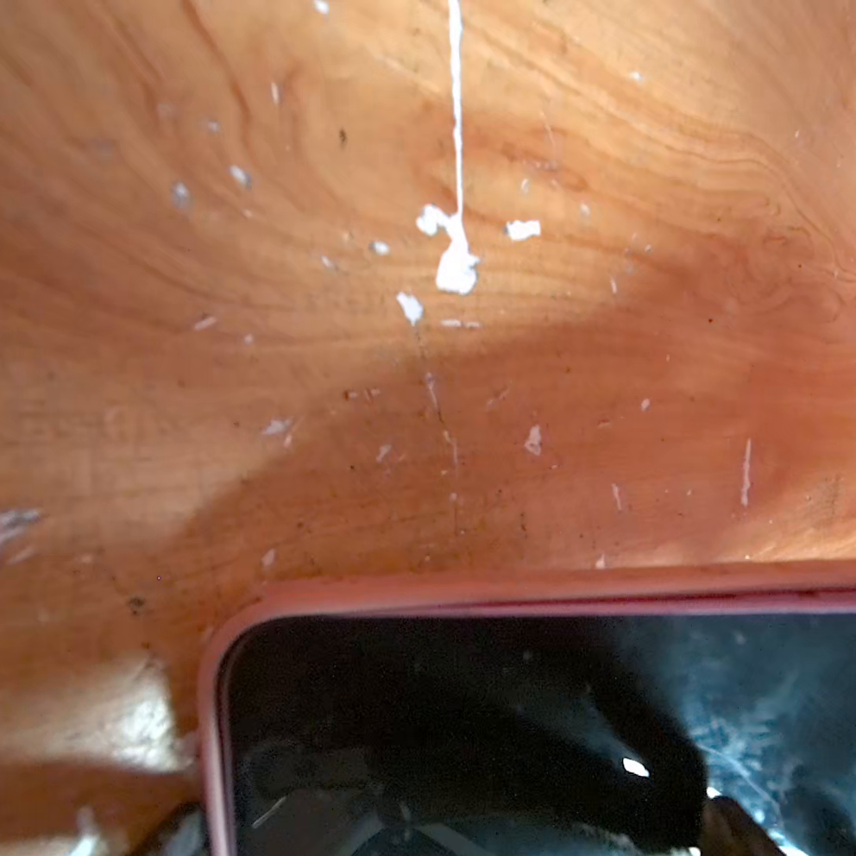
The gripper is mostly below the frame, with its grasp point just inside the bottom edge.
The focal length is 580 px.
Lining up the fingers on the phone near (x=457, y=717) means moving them 0 centimetres to the right and 2 centimetres up.
